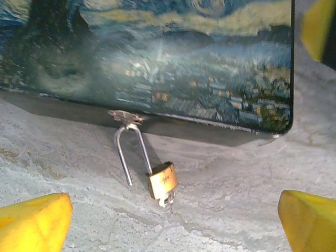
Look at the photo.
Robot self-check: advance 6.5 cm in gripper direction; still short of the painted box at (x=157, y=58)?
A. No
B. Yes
B
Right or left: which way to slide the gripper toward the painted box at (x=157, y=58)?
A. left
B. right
A
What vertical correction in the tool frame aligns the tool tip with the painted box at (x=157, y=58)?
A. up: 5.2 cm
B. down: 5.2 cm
A
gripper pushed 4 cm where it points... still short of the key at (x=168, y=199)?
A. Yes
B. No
A
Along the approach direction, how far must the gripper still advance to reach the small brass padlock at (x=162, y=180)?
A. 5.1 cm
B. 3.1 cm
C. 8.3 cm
C
